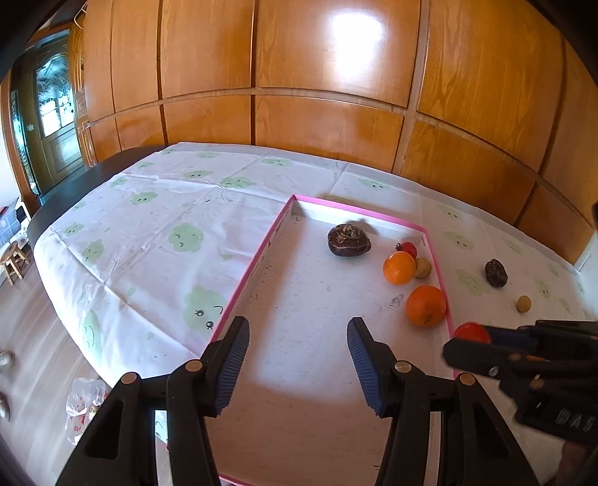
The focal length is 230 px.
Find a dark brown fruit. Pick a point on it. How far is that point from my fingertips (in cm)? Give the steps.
Where the fingertips would meet: pixel (297, 320), depth ~ 13.1 cm
Dark brown fruit: pixel (348, 240), depth ~ 24.1 cm
Ahead = object depth - fingertip depth = 24.1 - 13.1 = 11.0 cm
Right of the fingertips ~ 5.5 cm
Down from the fingertips ~ -5.6 cm
Distance = sqrt(ahead**2 + right**2 + down**2) = sqrt(11.0**2 + 5.5**2 + (-5.6)**2) = 13.5 cm
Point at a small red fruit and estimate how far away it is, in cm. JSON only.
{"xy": [408, 248], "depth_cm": 24.6}
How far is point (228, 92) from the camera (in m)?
0.479
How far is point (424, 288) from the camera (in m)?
0.187
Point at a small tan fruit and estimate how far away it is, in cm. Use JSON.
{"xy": [422, 267], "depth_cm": 22.9}
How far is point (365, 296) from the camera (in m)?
0.217
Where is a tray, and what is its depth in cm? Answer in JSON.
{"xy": [258, 258], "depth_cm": 21.0}
